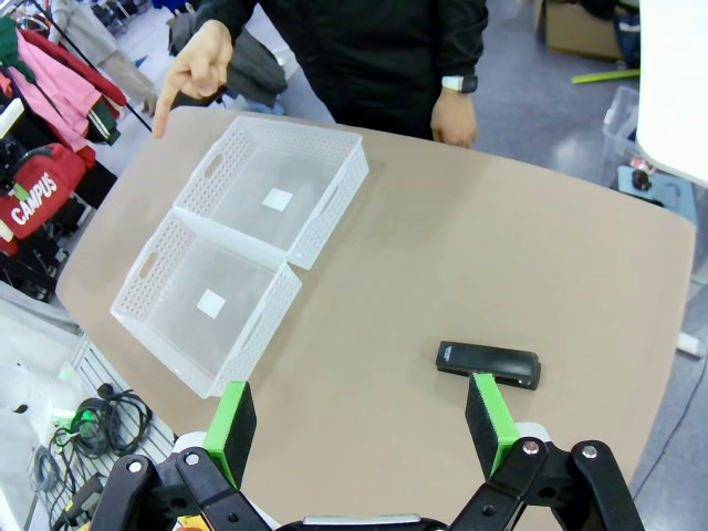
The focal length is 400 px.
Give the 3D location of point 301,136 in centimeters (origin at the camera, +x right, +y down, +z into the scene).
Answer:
(-8.9, -23.0, 64.5)

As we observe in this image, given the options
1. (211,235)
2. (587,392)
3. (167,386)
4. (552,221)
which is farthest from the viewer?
(211,235)

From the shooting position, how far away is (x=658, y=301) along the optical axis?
1.302 feet

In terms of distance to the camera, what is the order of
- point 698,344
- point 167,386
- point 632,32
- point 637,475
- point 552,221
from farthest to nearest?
point 632,32 → point 698,344 → point 637,475 → point 167,386 → point 552,221

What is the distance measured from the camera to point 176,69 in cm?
44.0

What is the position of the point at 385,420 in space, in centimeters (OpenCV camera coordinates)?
(3.7, 17.7, 46.1)

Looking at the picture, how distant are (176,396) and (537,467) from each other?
60.9cm

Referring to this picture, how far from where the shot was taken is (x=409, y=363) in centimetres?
48.1

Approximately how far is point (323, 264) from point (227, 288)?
16.9cm

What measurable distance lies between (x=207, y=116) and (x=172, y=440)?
2.418 feet

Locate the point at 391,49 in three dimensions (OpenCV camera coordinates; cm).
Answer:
(6.1, -37.5, 59.8)

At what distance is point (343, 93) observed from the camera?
0.724 meters

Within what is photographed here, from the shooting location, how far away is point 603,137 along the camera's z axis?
1.509 m

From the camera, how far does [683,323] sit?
1.100 meters

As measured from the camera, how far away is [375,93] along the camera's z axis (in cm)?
68.9

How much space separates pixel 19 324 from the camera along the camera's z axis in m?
1.403

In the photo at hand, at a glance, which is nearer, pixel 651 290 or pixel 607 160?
pixel 651 290

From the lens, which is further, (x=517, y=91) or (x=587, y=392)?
(x=517, y=91)

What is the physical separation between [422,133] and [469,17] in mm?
275

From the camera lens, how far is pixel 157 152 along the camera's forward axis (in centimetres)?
89.8

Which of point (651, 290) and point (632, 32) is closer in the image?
point (651, 290)

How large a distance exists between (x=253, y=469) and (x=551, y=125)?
1.812 metres

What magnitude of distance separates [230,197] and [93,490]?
0.711m
